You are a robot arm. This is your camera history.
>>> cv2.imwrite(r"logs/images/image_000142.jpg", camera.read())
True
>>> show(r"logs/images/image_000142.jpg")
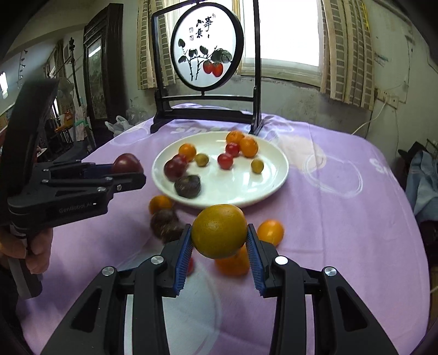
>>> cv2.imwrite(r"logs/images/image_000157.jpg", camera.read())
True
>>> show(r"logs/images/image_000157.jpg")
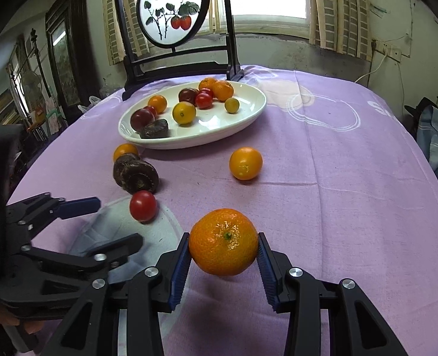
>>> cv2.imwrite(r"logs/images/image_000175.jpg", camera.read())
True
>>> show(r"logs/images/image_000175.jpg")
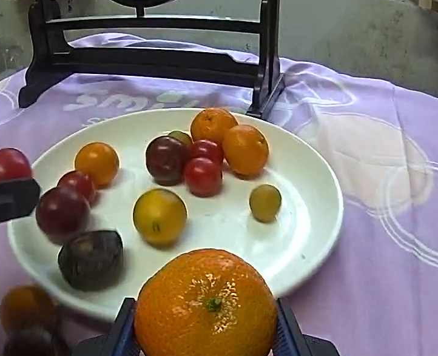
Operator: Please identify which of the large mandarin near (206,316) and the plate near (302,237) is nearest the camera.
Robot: The large mandarin
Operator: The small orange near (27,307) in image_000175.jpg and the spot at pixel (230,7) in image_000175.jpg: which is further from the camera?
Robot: The spot at pixel (230,7) in image_000175.jpg
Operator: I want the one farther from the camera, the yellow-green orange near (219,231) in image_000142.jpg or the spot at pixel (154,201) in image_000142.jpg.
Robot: The spot at pixel (154,201) in image_000142.jpg
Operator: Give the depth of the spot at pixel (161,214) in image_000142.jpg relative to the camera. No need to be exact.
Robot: 0.21 m
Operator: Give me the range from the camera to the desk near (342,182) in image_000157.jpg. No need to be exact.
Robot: 0.17 m
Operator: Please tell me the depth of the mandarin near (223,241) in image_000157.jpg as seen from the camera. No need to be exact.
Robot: 0.10 m
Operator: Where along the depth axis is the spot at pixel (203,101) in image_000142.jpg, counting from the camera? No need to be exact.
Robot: 1.11 m
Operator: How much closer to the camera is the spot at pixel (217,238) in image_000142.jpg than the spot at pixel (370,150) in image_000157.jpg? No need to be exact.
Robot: 0.10 m
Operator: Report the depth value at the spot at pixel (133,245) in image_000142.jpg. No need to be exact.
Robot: 0.21 m
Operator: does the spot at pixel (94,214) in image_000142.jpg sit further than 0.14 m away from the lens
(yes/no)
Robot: No
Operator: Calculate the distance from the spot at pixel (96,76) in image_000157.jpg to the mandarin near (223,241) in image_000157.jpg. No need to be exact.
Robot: 1.81 m
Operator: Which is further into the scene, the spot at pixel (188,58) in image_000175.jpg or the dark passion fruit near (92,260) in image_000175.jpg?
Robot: The spot at pixel (188,58) in image_000175.jpg
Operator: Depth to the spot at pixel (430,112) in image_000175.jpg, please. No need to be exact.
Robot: 0.43 m
